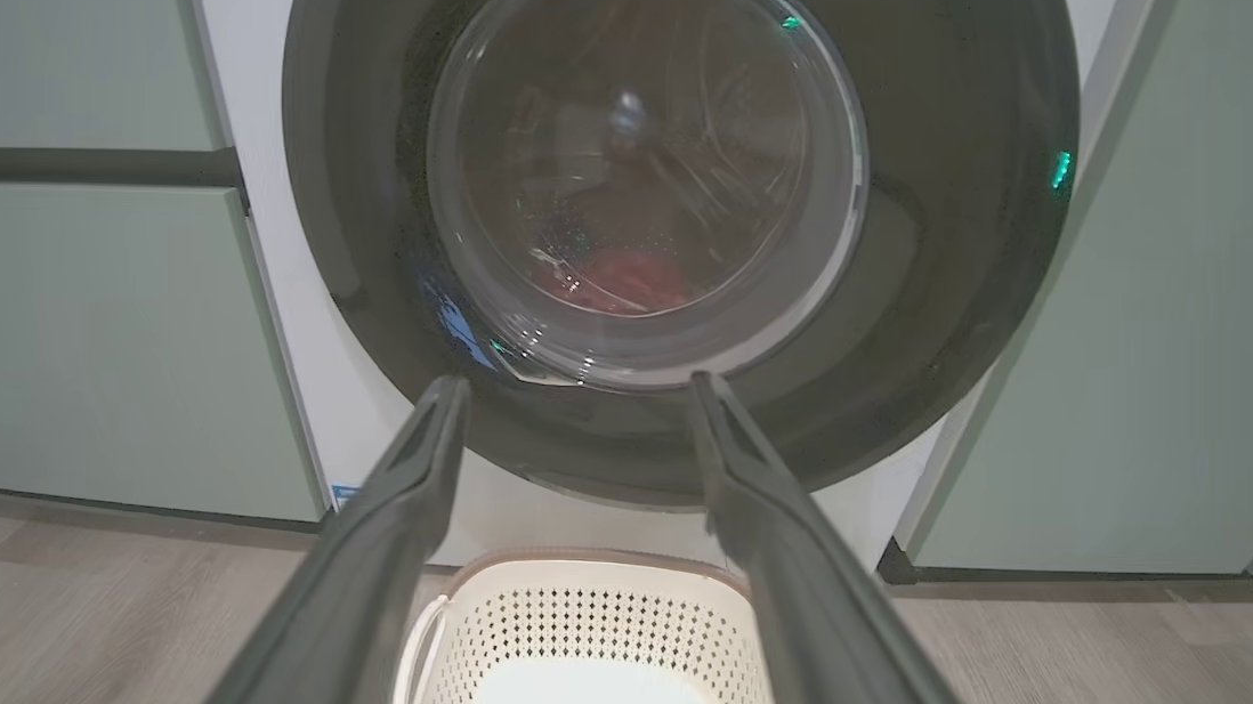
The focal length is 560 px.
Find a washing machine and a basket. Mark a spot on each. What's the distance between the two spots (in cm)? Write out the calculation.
Washing machine: at (645, 158), depth ≈ 42.8 cm
Basket: at (583, 650), depth ≈ 57.5 cm
Difference in the image plane ≈ 46.8 cm
Depth difference = 57.5 − 42.8 = 14.7 cm
Total distance = √(difference in the image plane² + depth difference²) = √(46.8² + 14.7²) = 49.1 cm
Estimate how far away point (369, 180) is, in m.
0.41
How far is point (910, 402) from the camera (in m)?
0.40
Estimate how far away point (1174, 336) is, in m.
0.45
